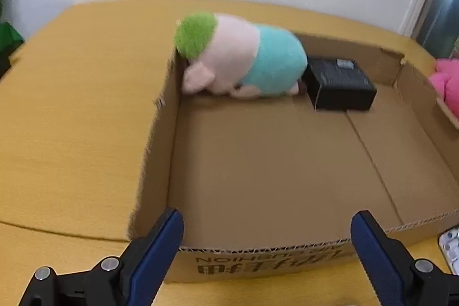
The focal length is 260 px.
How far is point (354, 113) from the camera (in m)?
0.400
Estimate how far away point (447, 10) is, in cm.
79.0
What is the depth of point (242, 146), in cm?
30.4
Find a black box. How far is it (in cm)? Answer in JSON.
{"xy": [338, 84], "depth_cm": 36.7}
